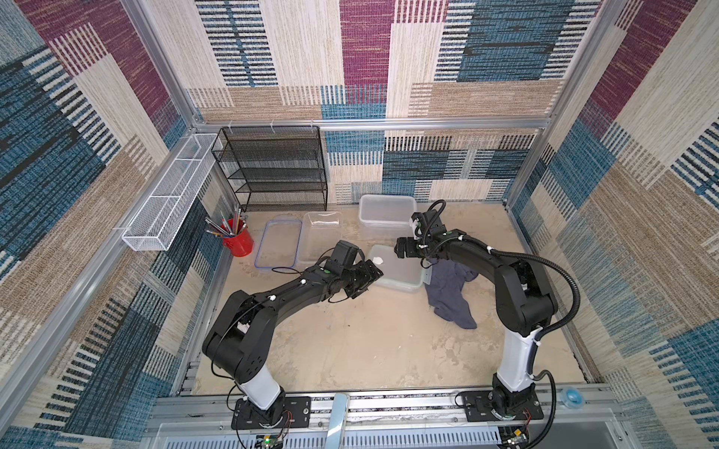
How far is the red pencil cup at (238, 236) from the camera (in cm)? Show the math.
Opposite edges: (236, 217), (240, 256)
Physical span ~ 15.3 cm
Span in the image = sqrt((240 - 236)**2 + (256 - 217)**2) = 39 px
Focal length ~ 280 px
Distance from the camera = focal length * physical span / span in the image = 280 * 15.3 / 39 = 109.8 cm
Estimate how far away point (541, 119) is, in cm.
95.7
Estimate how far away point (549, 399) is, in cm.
74.2
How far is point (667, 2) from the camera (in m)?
0.605
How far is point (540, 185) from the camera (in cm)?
105.2
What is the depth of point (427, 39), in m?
0.774
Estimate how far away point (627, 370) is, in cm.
72.4
